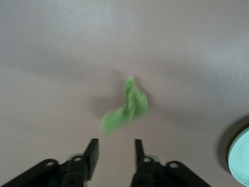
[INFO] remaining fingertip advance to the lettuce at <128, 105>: 17.7 centimetres
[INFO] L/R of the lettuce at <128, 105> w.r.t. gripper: right
